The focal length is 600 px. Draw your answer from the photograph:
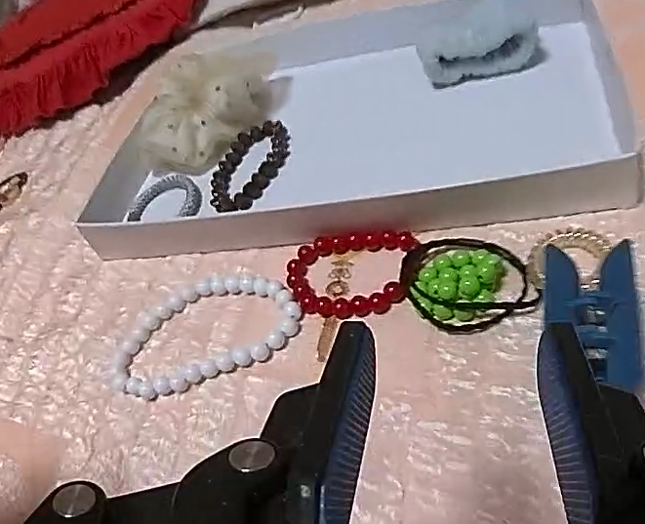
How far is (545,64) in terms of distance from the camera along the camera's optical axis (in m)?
0.365

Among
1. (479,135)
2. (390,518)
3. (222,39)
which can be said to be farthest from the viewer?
(222,39)

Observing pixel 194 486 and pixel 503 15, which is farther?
pixel 503 15

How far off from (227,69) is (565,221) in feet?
0.869

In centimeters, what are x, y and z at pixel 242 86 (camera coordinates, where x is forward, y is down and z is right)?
(40.7, -12.0, -5.9)

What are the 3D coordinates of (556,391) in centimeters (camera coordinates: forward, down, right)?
(9.8, 2.4, 4.0)

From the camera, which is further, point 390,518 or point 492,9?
point 492,9

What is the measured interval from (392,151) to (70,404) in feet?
0.788

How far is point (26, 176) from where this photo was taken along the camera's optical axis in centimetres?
52.6

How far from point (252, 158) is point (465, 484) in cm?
26.4

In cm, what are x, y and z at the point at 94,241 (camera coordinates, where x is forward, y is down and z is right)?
(37.5, -1.0, -15.0)

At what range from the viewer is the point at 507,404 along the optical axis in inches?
8.89

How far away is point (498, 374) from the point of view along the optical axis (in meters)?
0.237

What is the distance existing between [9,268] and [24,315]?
0.067m

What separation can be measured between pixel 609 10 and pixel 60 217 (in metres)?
0.451

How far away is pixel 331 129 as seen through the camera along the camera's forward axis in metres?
0.393

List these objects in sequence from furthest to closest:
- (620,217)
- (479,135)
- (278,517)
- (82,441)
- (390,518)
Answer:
1. (479,135)
2. (82,441)
3. (620,217)
4. (390,518)
5. (278,517)

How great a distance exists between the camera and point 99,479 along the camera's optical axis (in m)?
0.271

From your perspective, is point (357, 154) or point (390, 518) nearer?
point (390, 518)

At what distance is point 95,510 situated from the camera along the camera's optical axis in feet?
0.242

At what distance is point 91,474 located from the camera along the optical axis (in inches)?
10.80

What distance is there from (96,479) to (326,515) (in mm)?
237

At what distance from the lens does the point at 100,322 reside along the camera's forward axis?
347 mm
